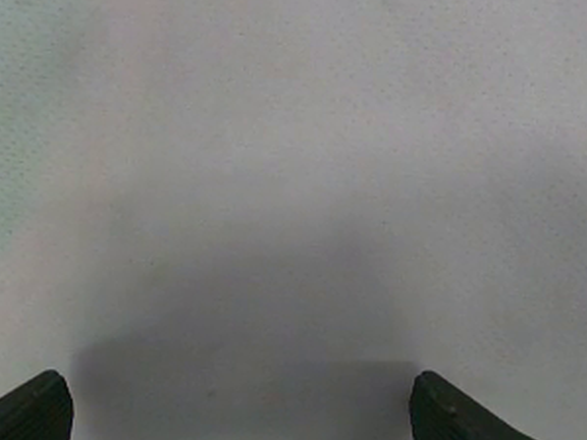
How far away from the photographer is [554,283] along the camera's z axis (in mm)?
146

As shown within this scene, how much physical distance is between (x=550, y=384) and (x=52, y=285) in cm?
10.1

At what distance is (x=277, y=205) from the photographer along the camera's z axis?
0.145 metres

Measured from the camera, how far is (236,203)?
145mm

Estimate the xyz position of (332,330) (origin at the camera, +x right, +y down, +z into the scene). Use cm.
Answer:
(0.8, 2.2, 15.0)

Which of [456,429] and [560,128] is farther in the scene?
[560,128]

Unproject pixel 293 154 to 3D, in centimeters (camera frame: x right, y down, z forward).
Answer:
(0.0, -1.2, 14.3)

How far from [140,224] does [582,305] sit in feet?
0.281

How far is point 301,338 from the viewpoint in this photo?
0.151m

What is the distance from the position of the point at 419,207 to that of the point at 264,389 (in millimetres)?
48

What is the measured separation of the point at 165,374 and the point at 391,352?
0.046 meters

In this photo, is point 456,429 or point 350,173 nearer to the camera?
point 456,429

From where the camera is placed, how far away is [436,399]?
0.128m

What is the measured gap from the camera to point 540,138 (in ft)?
0.460

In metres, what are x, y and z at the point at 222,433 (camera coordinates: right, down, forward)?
(-0.015, 0.044, 0.157)

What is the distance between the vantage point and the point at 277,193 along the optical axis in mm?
144

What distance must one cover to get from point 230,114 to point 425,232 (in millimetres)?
42

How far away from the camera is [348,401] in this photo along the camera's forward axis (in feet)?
0.505

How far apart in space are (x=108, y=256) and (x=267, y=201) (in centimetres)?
3.3

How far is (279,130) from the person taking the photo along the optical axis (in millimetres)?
142
